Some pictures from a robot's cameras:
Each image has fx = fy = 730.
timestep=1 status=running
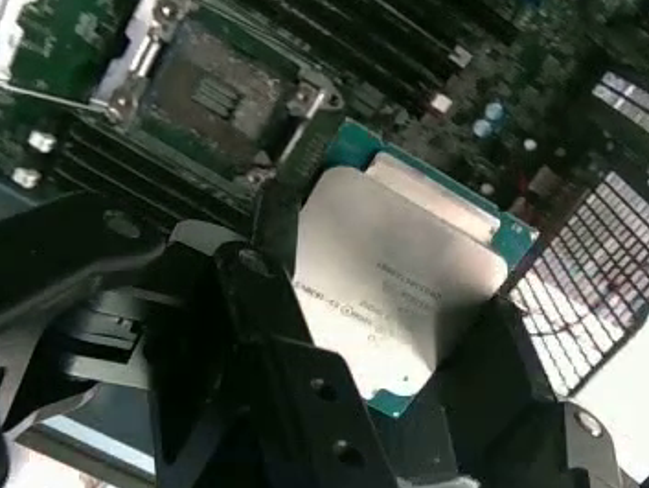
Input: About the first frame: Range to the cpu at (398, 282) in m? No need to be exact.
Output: approx. 0.14 meters
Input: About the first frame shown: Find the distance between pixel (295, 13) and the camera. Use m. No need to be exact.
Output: approx. 0.34 meters
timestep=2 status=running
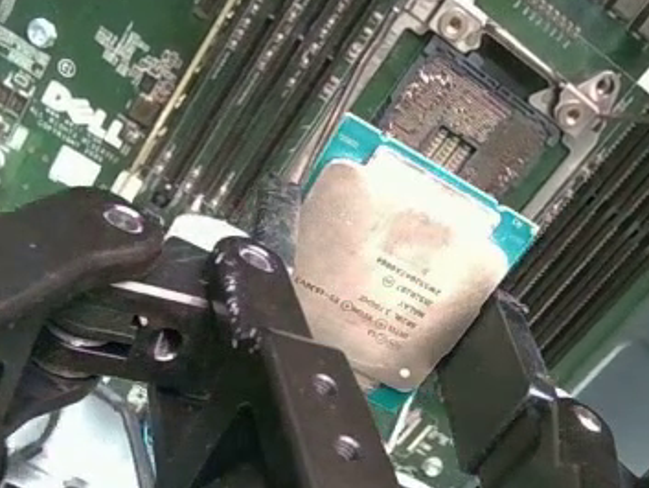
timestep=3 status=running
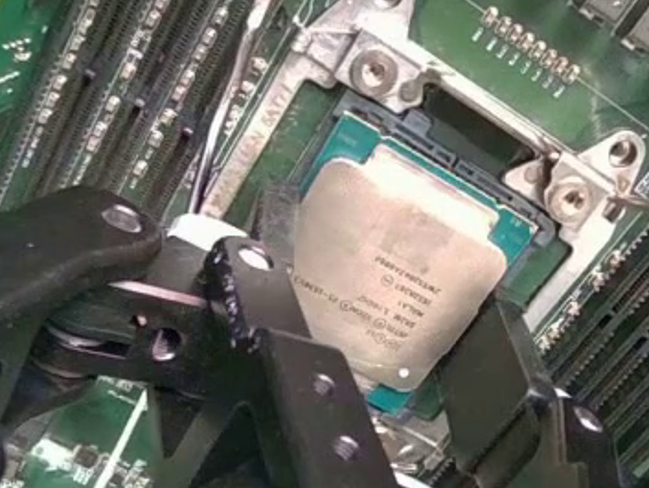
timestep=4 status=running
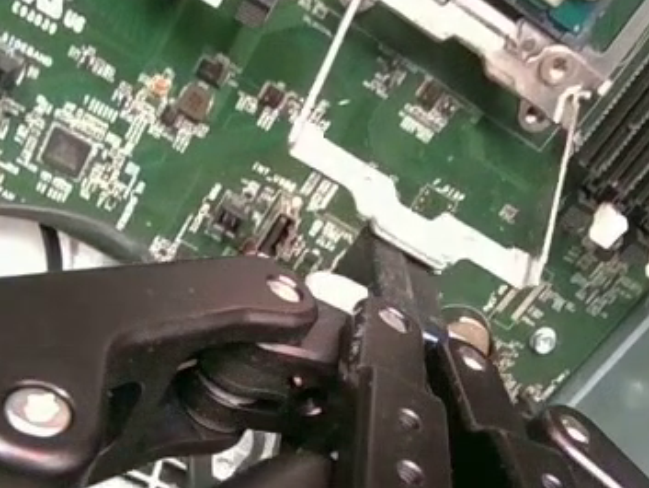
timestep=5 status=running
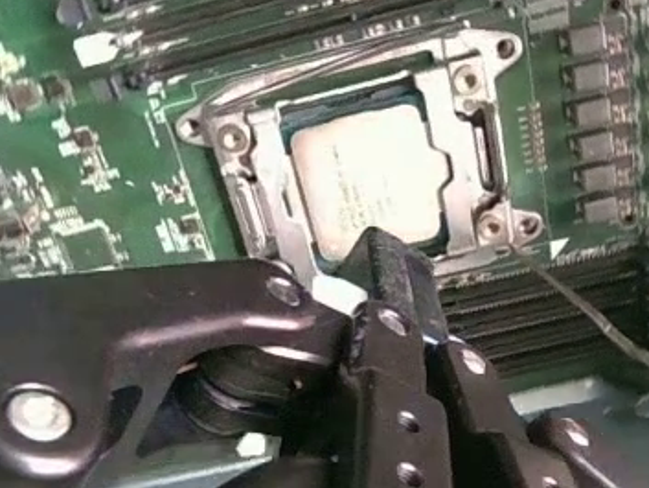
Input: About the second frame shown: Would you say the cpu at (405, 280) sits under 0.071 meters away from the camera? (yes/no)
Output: no
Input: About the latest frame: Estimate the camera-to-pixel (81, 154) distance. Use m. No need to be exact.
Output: approx. 0.23 meters
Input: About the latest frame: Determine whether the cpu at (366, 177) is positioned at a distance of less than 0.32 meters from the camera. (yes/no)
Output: yes
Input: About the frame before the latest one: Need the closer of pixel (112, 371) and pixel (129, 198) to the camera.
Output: pixel (112, 371)
